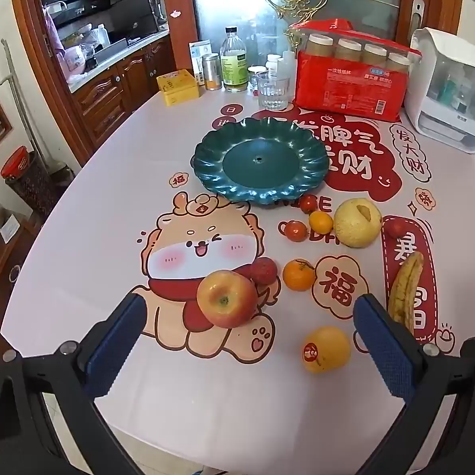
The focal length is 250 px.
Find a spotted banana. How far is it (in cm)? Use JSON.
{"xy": [406, 289], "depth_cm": 25.5}
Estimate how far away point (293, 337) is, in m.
0.270
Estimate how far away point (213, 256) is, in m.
0.337
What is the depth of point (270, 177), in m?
0.411
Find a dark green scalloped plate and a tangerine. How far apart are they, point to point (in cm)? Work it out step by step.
Dark green scalloped plate: at (209, 163), depth ≈ 42.9 cm
Tangerine: at (299, 274), depth ≈ 28.3 cm
Gap across the image ≈ 21.3 cm
Depth gap = 42.9 - 28.3 = 14.6 cm
Distance = √(gap across the image² + depth gap²) = √(21.3² + 14.6²) = 25.8 cm
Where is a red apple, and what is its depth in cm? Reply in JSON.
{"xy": [227, 298], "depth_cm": 25.1}
